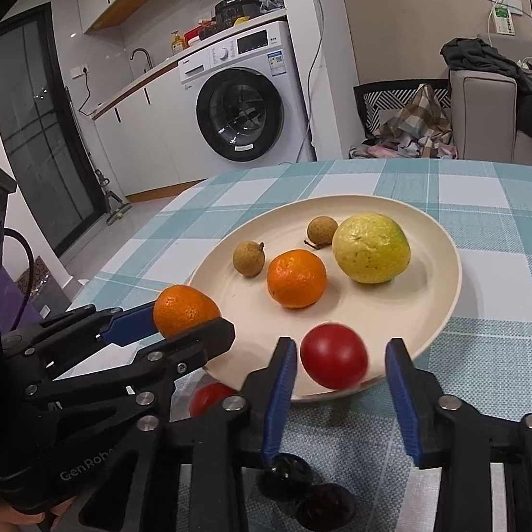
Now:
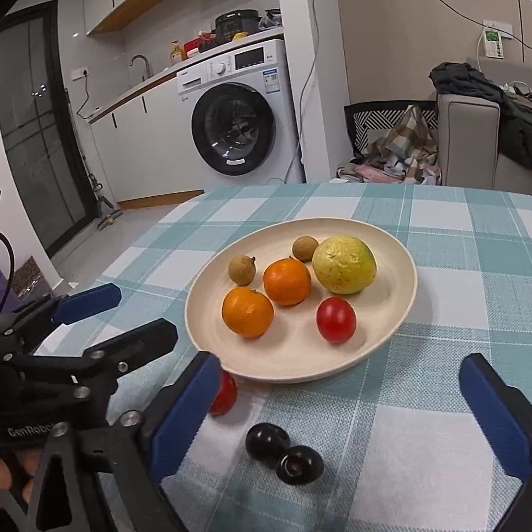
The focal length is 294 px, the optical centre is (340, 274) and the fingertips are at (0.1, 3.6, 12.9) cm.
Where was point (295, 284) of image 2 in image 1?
[306, 280]
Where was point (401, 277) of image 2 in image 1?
[438, 261]
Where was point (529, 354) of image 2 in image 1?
out of view
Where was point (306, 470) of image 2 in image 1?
[333, 513]
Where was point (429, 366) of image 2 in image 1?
[478, 371]
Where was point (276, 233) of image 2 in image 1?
[288, 214]
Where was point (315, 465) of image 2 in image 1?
[344, 506]
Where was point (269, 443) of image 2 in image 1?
[287, 481]
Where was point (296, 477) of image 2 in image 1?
[322, 522]
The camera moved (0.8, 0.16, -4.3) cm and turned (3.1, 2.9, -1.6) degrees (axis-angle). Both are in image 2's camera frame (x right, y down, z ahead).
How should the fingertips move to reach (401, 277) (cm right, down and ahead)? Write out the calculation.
Same point in image 1: (438, 261)
Lens distortion: too large to triangulate
Depth ≈ 25.2 cm
Right of the camera = (x − centre x) × depth / focal length = (401 − 340) × 25.2 / 294 = 5.2 cm
Down from the camera = (y − centre y) × depth / focal length = (277 − 274) × 25.2 / 294 = 0.3 cm
From the fingertips = (right, down, depth) − fingertips = (5.2, 0.3, 25.2) − (0.1, 3.6, 12.9) = (5.1, -3.3, 12.3) cm
Between the fingers? no
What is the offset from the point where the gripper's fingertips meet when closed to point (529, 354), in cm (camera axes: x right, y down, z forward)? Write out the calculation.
Same point in image 1: out of view, so can't triangulate
Depth ≈ 18.4 cm
Right of the camera ≈ 14.4 cm
Down from the camera ≈ 6.1 cm
From the fingertips = (right, down, depth) − fingertips = (14.4, 6.1, 18.4) − (0.1, 3.6, 12.9) = (14.3, 2.5, 5.5) cm
Between the fingers? no
